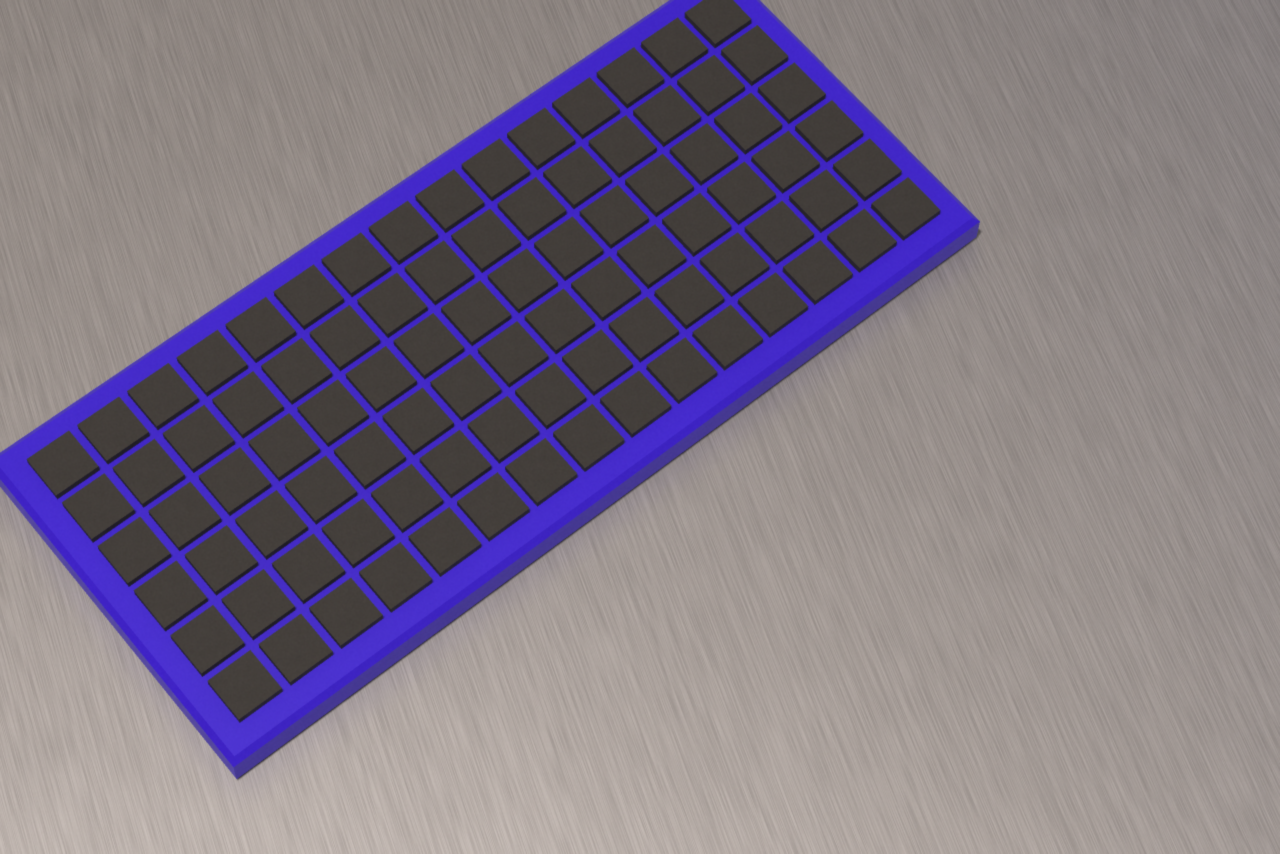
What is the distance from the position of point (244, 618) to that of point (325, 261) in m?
0.126

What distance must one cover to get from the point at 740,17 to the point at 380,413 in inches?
7.41

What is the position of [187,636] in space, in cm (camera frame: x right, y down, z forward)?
(-13.7, 6.3, 95.7)

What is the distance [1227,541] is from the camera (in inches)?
39.32

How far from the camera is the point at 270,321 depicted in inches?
39.62

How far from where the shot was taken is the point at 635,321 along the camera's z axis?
101.0cm

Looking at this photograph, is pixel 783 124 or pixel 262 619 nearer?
pixel 262 619

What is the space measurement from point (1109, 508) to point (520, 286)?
0.200 m

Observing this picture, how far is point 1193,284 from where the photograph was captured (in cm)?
104.0

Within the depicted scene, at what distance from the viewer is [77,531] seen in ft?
3.200

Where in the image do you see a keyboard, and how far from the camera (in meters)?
[476, 365], 1.001 meters

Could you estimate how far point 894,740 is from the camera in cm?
96.6

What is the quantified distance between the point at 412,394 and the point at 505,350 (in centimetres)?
3.3

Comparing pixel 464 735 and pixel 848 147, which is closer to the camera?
pixel 464 735

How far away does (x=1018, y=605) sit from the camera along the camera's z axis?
0.987 m

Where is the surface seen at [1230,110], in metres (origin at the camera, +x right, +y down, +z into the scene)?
(0.200, -0.107, 1.071)

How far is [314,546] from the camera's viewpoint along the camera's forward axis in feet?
3.188
